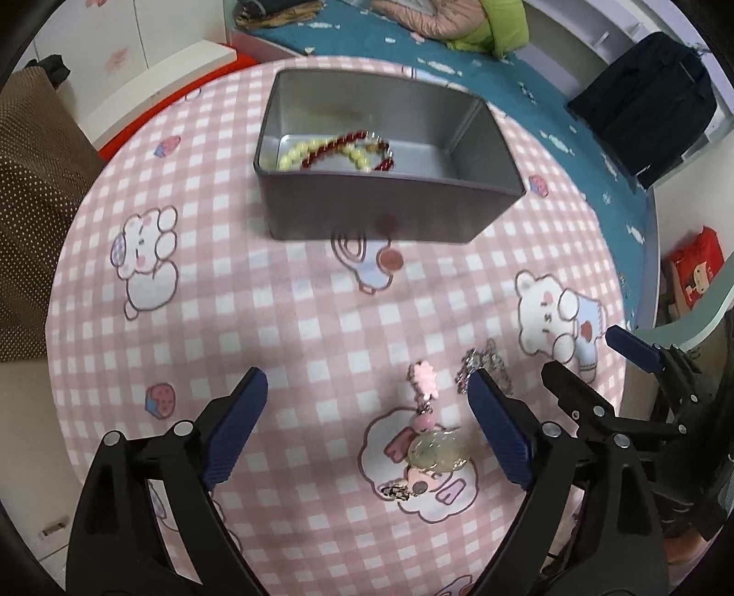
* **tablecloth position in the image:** column 284, row 321
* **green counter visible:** No.
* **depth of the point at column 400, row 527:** 13.6cm.
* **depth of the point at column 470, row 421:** 16.4cm.
